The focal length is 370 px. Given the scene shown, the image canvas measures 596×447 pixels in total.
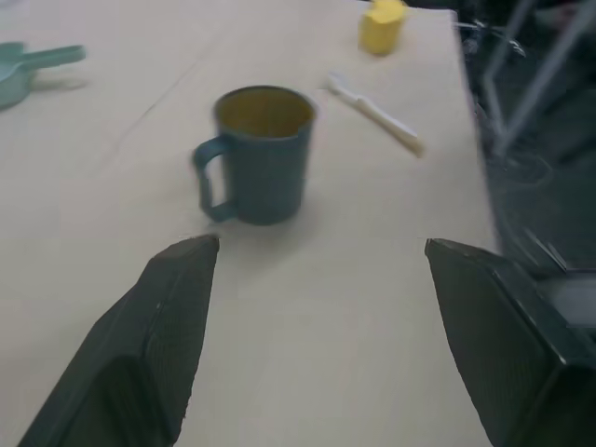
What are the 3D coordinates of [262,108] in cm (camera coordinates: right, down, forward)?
(-3.0, -9.6, 30.2)

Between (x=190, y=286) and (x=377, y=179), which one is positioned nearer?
(x=190, y=286)

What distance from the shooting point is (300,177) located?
0.986 ft

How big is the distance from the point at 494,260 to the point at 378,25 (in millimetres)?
543

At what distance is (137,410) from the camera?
0.198 feet

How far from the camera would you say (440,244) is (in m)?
0.095

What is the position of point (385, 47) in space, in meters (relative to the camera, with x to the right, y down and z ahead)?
(0.130, -0.266, 0.543)

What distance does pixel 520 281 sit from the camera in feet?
0.228

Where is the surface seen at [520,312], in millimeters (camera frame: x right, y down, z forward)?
(40, 16, 64)

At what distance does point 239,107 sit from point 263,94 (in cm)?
2.2

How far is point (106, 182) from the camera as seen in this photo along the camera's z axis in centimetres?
35.7

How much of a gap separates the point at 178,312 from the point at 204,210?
0.777 ft

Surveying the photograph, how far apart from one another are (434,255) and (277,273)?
200mm

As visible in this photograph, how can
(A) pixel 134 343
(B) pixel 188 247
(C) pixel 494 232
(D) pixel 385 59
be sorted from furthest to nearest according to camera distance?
(D) pixel 385 59 → (C) pixel 494 232 → (B) pixel 188 247 → (A) pixel 134 343

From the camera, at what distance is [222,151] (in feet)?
0.880

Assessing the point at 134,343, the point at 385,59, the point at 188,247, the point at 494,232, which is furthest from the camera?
the point at 385,59

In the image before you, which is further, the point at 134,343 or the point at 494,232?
the point at 494,232

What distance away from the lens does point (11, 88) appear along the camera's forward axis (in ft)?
1.357

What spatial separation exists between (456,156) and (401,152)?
63 mm

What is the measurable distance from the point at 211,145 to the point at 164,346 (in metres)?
0.218

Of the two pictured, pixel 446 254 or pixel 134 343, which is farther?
pixel 446 254

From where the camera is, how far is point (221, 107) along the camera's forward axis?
0.280 meters

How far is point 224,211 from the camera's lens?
0.310 m
